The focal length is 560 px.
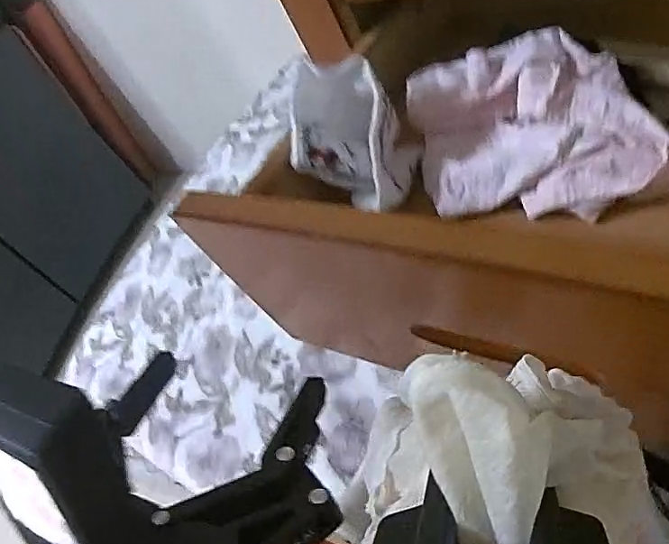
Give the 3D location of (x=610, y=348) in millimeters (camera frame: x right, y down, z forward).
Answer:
(105, 29, 192)

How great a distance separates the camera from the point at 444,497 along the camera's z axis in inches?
3.73

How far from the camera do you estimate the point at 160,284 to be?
736 millimetres

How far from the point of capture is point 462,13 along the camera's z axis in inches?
17.57

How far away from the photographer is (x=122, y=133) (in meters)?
1.672

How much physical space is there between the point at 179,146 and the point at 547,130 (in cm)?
155.7

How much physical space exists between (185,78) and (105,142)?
438 millimetres

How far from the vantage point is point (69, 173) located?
1.490m

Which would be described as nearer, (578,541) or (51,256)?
(578,541)

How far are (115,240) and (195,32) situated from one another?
2.457 feet

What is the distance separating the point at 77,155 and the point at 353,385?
4.450 ft

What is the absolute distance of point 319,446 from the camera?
1.576ft

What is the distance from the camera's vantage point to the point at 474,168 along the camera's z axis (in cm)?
32.2

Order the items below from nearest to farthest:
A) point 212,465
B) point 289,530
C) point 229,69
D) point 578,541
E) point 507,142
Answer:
point 578,541
point 289,530
point 507,142
point 212,465
point 229,69

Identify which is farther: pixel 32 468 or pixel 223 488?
pixel 223 488

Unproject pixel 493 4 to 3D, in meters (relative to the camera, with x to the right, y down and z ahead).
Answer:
(0.122, -0.231, 0.421)

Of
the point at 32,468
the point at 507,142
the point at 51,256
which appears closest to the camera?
the point at 32,468

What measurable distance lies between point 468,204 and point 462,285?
0.405 feet

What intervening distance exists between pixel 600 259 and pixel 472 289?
0.179 feet

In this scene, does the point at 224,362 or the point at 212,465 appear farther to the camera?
the point at 224,362

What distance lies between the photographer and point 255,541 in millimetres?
197

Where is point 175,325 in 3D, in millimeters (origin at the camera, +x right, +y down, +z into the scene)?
(-202, 62, 675)

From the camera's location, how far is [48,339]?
1489mm
